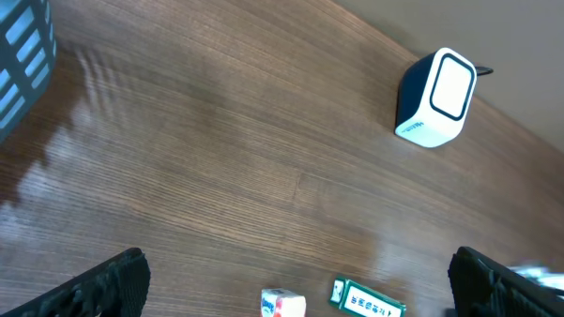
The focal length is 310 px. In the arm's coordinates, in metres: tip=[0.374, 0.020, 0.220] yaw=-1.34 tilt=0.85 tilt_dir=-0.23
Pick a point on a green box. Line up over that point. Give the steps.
Green box: at (366, 304)
Where the gripper would land: (191, 249)
Offset right in the picture ≈ 0.191 m
Offset up in the picture ≈ -0.059 m
Picture right, in the arm's axes = (cos(yaw), sin(yaw)) = (cos(-1.34), sin(-1.34)) = (0.229, -0.973)
Picture up, in the arm's axes = (-sin(yaw), cos(yaw)) = (0.973, 0.229)
Move = offset right × picture right + offset up × picture up = 0.191 × (0.229, -0.973) + (-0.059) × (0.973, 0.229) = (-0.014, -0.199) m
Target = tip + move = (0.374, 0.020) + (-0.014, -0.199) = (0.360, -0.179) m
Length of the move = √((-0.014)² + (-0.199)²) = 0.199 m
Lined up to begin with (within 0.02 m)? 0.199 ≥ 0.02, so no
